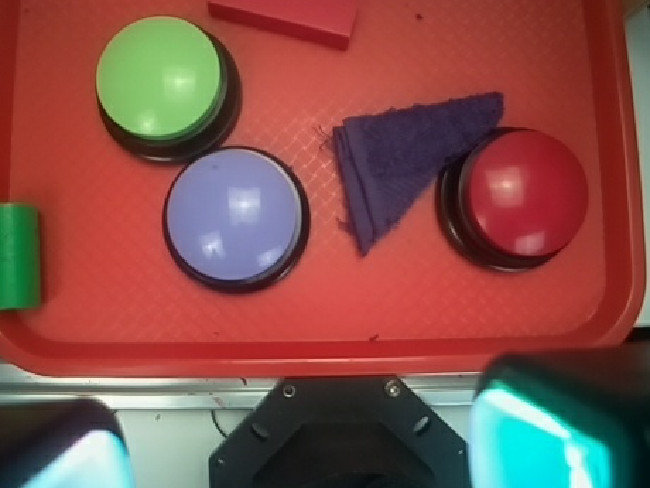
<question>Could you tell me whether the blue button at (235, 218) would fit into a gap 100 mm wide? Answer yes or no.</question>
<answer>Yes.</answer>
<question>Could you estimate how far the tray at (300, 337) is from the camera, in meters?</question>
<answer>Approx. 0.285 m.</answer>
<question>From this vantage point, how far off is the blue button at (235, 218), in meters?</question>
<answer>Approx. 0.254 m.</answer>
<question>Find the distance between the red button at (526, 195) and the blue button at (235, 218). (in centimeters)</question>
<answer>Approx. 16.0 cm.</answer>
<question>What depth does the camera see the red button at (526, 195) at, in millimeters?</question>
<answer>Approx. 254 mm.</answer>
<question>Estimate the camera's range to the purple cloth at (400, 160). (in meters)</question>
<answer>Approx. 0.274 m.</answer>
